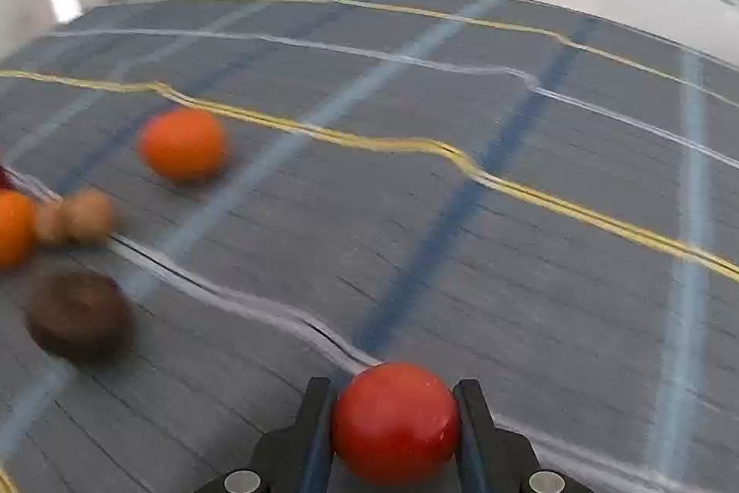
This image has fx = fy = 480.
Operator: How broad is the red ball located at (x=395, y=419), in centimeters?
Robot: 2.9 cm
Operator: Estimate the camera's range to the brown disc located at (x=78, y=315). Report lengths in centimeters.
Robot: 13.6 cm
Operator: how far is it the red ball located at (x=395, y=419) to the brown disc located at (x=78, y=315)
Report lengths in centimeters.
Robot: 11.3 cm
